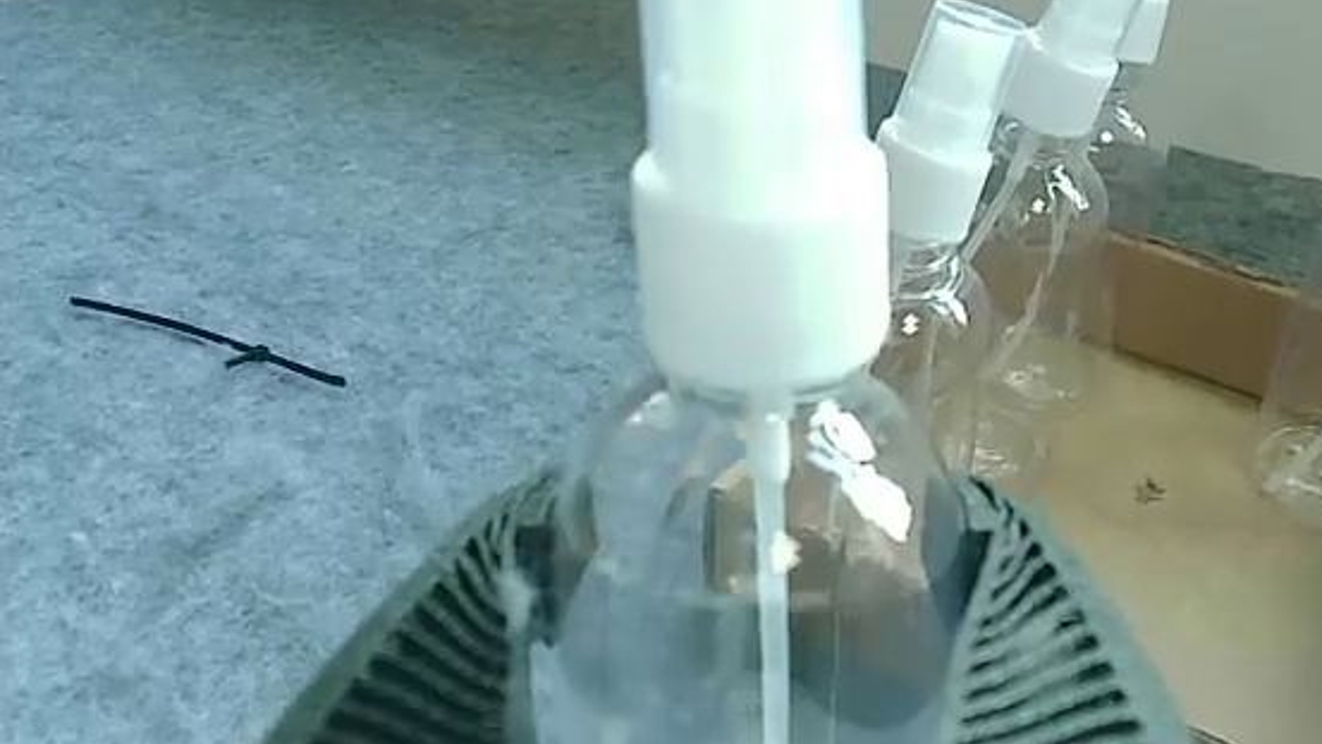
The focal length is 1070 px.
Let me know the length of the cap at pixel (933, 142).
4 cm
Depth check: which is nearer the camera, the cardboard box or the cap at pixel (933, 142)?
the cap
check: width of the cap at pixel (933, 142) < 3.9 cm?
yes
